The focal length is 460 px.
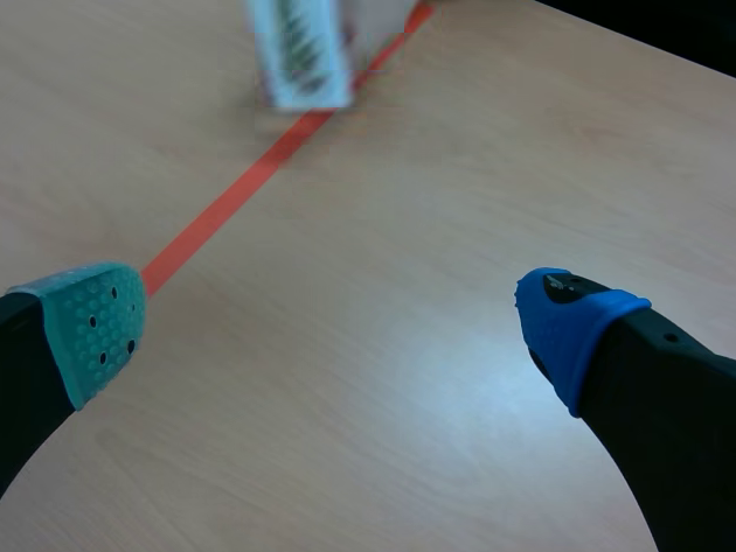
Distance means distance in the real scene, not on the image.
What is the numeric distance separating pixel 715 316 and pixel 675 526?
0.347 m

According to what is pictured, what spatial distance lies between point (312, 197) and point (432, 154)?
116 mm

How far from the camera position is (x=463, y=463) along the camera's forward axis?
0.275 m

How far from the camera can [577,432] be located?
0.950 ft

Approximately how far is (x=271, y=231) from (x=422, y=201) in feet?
0.405

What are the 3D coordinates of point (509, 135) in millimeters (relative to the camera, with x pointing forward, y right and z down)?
(420, 132, -130)

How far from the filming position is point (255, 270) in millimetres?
330

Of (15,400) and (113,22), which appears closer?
(15,400)

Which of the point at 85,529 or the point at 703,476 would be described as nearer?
the point at 703,476

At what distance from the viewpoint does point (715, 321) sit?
1.110 ft

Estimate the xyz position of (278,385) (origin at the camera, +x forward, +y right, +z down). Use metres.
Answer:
(0.290, -0.056, 0.069)

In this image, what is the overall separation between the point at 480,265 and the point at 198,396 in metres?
0.217

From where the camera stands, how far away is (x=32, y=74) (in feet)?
1.355

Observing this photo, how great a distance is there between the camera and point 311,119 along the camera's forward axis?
410mm

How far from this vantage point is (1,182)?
1.151 feet

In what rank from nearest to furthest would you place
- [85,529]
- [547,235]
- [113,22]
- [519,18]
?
[85,529], [547,235], [113,22], [519,18]

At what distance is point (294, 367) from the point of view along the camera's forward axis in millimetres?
297

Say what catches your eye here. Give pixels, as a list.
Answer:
- card (298, 47)
